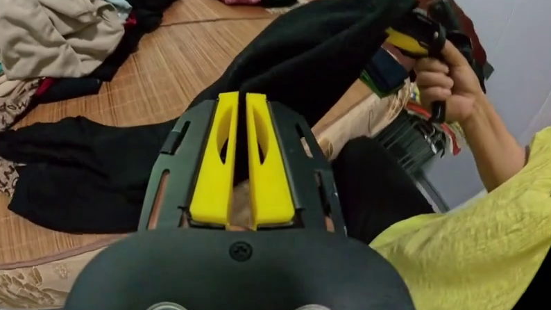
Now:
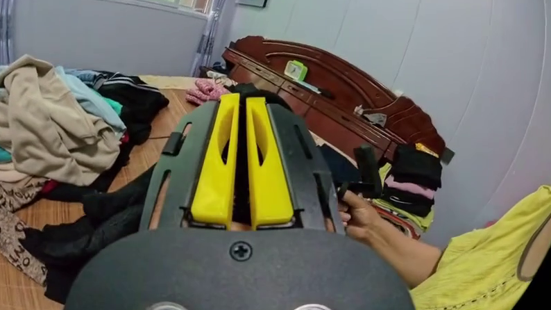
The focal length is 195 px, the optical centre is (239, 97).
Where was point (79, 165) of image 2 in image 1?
[76, 53]
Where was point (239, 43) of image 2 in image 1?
out of view
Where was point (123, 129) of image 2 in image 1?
[128, 9]
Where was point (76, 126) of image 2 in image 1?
[70, 4]
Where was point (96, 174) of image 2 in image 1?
[97, 61]
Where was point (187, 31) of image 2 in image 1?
out of view
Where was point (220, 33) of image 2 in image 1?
out of view
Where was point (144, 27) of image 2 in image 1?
out of view
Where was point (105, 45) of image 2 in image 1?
out of view
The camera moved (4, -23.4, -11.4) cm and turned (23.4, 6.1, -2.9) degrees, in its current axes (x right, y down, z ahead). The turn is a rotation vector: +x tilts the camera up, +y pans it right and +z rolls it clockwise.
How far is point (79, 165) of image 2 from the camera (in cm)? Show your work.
In image 1: (76, 53)
Lens distortion: too large to triangulate
Depth by eye ≈ 56.8 cm
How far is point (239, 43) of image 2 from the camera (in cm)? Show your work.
In image 1: out of view, so can't triangulate
Depth by eye ≈ 266.0 cm
